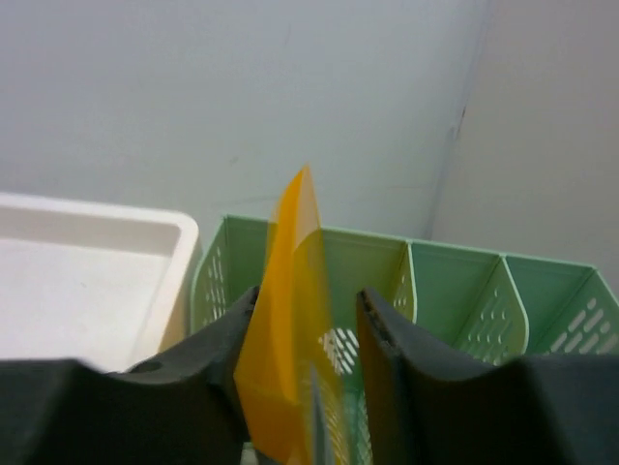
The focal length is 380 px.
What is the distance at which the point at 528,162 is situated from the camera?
427 millimetres

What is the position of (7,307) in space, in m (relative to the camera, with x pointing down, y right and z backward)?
(0.053, -0.225, -0.276)

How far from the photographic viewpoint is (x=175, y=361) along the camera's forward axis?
0.251ft

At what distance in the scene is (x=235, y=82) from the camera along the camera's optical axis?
0.446 meters

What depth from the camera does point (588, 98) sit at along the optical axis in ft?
1.149

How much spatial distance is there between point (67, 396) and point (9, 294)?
0.329m

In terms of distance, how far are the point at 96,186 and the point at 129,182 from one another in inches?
1.62

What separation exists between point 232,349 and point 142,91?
0.431 m

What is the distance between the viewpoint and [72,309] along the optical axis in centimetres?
27.9

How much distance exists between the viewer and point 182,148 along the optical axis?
482 mm

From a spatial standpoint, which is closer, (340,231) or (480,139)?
(340,231)

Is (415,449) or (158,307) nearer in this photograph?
(415,449)

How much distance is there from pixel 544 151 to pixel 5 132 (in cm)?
59.9

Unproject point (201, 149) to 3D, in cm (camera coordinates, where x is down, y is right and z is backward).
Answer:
(-11.0, -14.5, -48.8)

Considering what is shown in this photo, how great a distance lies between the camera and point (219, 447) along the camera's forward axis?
70 millimetres

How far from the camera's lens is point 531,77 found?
40.7 centimetres

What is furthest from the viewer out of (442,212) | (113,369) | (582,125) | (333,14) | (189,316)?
(442,212)

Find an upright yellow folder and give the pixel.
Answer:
(291, 321)
